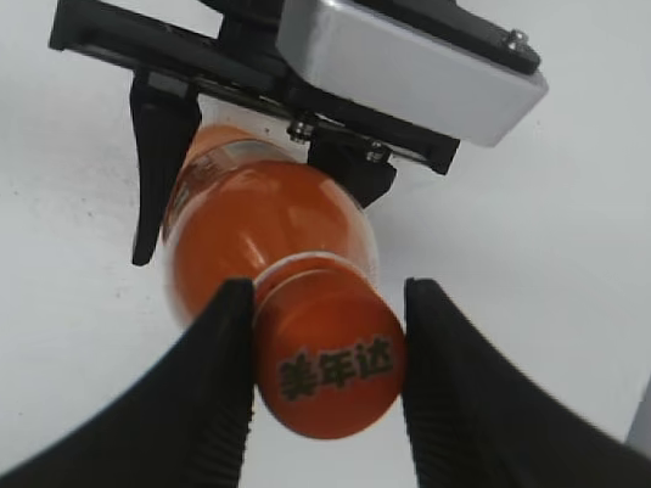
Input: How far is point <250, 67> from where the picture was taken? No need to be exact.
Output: I'd say 22 cm.
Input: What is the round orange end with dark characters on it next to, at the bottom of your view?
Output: The dark gripper fingers on either side
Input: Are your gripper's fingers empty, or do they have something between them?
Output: Something between them
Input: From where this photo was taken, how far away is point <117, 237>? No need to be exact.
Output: Roughly 34 cm from the viewpoint.
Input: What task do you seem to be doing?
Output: Gripping or moving an orange bottle-like object by its round end.
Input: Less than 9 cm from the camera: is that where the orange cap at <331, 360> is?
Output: No.
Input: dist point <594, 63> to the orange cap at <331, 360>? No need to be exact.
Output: About 37 cm apart.
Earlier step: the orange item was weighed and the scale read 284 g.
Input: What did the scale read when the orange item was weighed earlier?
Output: 284 g
